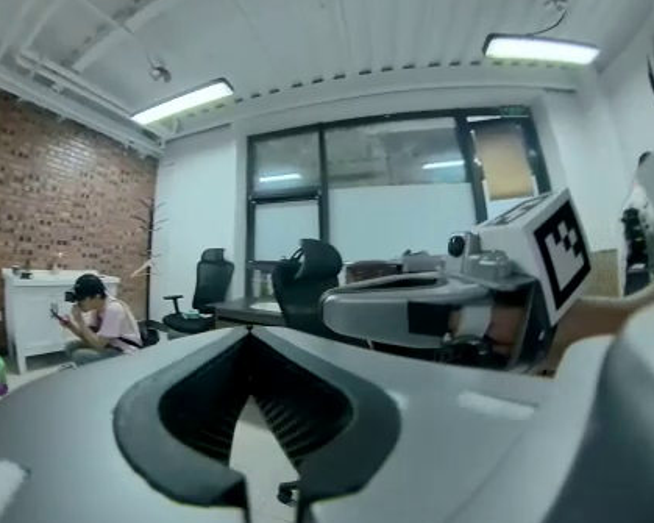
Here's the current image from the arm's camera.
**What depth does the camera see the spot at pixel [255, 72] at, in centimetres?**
The depth is 179 centimetres.

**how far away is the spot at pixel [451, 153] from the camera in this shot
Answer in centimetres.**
The camera is 242 centimetres from the spot at pixel [451, 153].

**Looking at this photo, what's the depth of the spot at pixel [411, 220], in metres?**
Depth: 2.52 metres.

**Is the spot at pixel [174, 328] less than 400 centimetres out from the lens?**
Yes.

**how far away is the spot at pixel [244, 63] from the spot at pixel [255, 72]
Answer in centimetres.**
It's about 17 centimetres.

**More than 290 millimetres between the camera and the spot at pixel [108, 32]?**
Yes.

